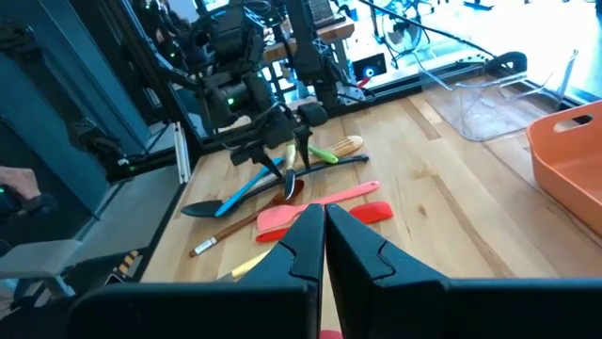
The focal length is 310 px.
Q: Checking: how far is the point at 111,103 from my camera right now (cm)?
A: 313.6 centimeters
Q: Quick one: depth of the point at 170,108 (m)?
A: 0.729 meters
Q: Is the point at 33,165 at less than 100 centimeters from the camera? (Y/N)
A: N
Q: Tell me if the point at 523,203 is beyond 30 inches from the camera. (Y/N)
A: N
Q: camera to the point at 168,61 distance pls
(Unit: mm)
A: 695 millimeters
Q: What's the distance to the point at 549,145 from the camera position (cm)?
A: 40.3 centimeters
